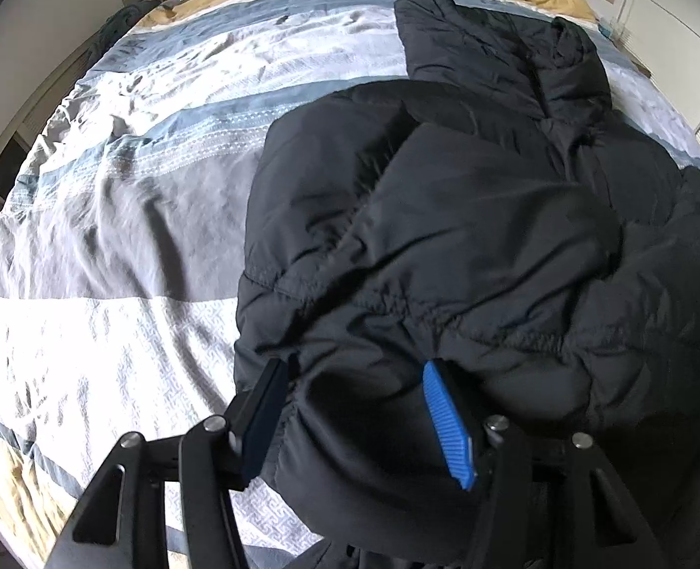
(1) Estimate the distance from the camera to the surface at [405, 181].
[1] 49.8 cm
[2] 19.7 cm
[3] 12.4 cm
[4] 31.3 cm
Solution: 3
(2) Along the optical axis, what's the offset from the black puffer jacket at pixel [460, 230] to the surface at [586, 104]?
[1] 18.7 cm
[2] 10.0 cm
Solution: 2
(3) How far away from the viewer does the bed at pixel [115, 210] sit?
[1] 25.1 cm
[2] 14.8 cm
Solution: 1
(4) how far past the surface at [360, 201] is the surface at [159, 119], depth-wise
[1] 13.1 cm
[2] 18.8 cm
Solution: 2
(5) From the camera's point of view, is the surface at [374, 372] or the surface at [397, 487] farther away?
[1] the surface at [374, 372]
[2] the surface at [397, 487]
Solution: 1
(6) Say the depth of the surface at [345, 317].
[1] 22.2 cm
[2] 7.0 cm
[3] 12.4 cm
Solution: 3
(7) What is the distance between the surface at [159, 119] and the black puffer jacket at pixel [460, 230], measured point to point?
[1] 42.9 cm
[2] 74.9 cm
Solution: 1
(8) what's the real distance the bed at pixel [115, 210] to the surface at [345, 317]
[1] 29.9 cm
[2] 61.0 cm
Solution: 1
